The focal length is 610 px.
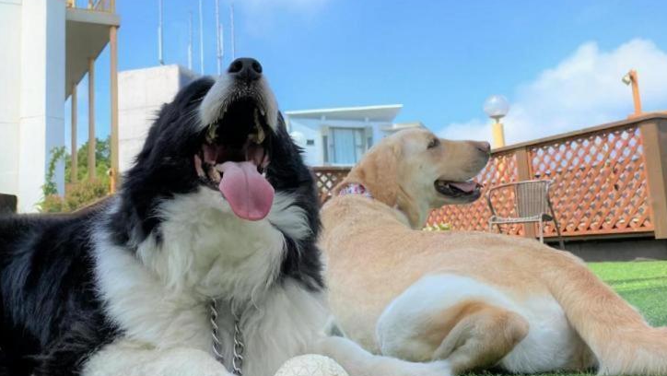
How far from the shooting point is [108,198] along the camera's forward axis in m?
2.62

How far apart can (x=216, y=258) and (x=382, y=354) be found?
102 cm

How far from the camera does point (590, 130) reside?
11819 mm

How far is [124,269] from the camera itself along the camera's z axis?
2125 mm

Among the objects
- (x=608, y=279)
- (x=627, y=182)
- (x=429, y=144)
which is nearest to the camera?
(x=429, y=144)

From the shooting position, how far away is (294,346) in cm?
216

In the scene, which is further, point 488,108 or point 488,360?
point 488,108

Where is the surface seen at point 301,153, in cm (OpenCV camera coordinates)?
(-13, -14, 245)

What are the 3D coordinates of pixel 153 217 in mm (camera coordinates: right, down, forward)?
(-628, 104, 2107)

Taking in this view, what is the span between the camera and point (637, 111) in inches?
561

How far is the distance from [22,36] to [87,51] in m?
2.81

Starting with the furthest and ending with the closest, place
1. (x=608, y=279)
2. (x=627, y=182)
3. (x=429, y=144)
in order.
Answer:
(x=627, y=182) > (x=608, y=279) > (x=429, y=144)

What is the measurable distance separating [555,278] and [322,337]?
97 cm

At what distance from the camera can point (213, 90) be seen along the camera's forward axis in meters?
2.08

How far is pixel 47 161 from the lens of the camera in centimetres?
1384

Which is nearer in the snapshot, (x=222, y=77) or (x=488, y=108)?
(x=222, y=77)

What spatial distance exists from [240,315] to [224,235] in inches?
11.5

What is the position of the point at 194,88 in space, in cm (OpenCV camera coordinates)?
(-51, -36, 222)

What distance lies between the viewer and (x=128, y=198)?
219 centimetres

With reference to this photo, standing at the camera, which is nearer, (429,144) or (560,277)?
(560,277)

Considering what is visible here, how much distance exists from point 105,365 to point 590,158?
11.7m

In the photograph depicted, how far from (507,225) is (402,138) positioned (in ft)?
30.0

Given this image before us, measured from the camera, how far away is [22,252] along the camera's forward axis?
253cm
